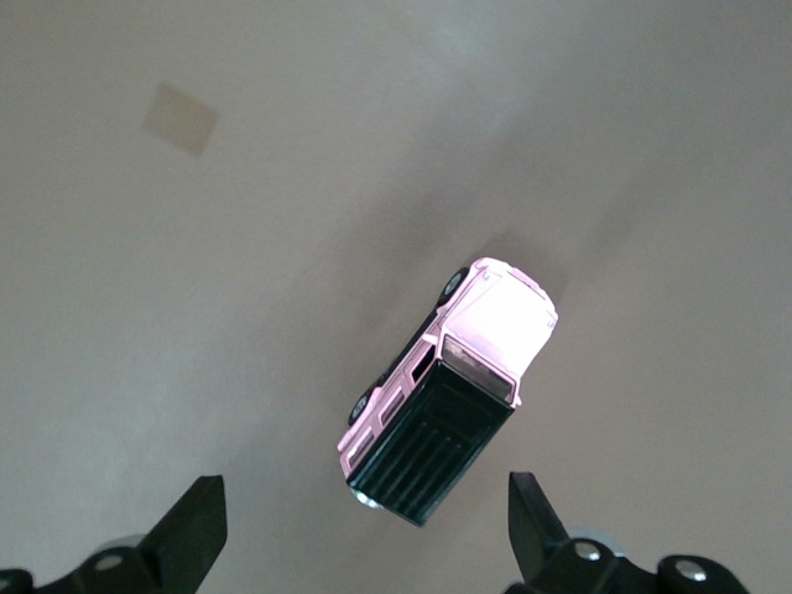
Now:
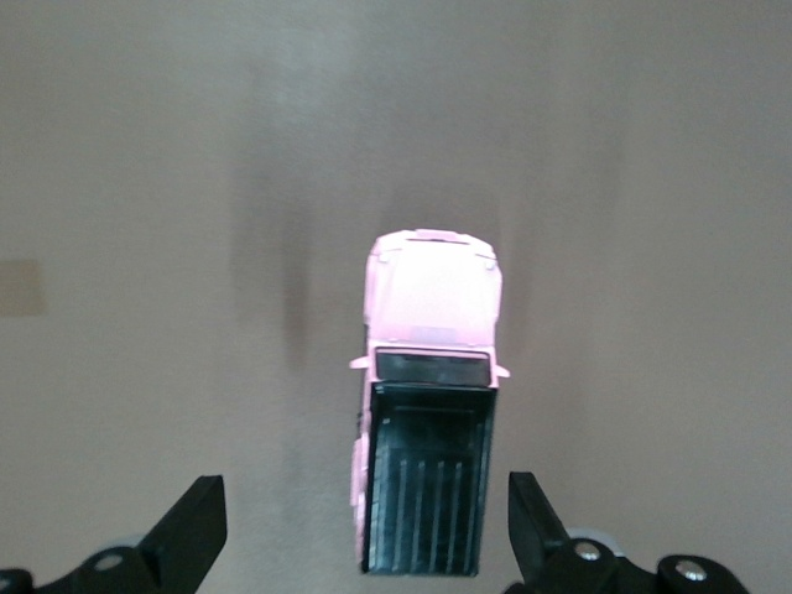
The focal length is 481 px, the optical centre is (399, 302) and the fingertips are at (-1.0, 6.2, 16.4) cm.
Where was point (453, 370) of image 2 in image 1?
[489, 380]
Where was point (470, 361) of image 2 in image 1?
[502, 381]
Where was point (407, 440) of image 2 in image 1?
[436, 411]
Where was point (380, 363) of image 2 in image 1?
[445, 346]
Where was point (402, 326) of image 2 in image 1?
[471, 329]
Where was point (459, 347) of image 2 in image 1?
[500, 366]
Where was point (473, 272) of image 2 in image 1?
[538, 322]
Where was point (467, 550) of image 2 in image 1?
[425, 505]
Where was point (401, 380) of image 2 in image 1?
[453, 366]
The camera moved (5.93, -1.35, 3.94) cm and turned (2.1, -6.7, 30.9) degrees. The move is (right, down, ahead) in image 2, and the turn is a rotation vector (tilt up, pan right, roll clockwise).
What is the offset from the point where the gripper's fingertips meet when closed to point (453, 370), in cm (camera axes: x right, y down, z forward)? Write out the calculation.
Match in image 1: (489, 380)
Lens distortion: small
Corrected for the turn = (489, 380) rotated by (-2.1, 6.7, -30.9) degrees = (580, 325)
Shift in x = 580 - 453 = 127 px
Pixels from centre = 580 - 399 = 181 px
Depth = (focal length * move right - pixels from centre * move ahead) / shift = (481 * 5.93 - 181 * 3.94) / 127 = (2852.33 - 713.14) / 127 = 2139.19 / 127 = 16.8 cm
Right of the camera = (x - centre x) * depth / focal length = (453 - 399) * 16.8 / 481 = 1.9 cm
Down from the camera = (y - centre y) * depth / focal length = (370 - 302) * 16.8 / 481 = 2.4 cm
Offset = (right, down, depth) - fingertips = (1.9, 2.4, 16.8) - (-1.0, 6.2, 16.4) = (2.9, -3.8, 0.4) cm
Between the fingers? no
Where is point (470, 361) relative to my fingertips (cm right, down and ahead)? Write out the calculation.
Match in image 1: (502, 381)
Lens distortion: small
Corrected for the turn = (502, 381) rotated by (-2.1, 6.7, -30.9) degrees = (593, 319)
Shift in x = 593 - 470 = 123 px
Pixels from centre = 593 - 399 = 194 px
Depth = (focal length * move right - pixels from centre * move ahead) / shift = (481 * 5.93 - 194 * 3.94) / 123 = (2852.33 - 764.36) / 123 = 2087.97 / 123 = 17.0 cm
Right of the camera = (x - centre x) * depth / focal length = (470 - 399) * 17.0 / 481 = 2.5 cm
Down from the camera = (y - centre y) * depth / focal length = (361 - 302) * 17.0 / 481 = 2.1 cm
Offset = (right, down, depth) - fingertips = (2.5, 2.1, 17.0) - (-1.0, 6.2, 16.4) = (3.5, -4.1, 0.6) cm
Between the fingers? no
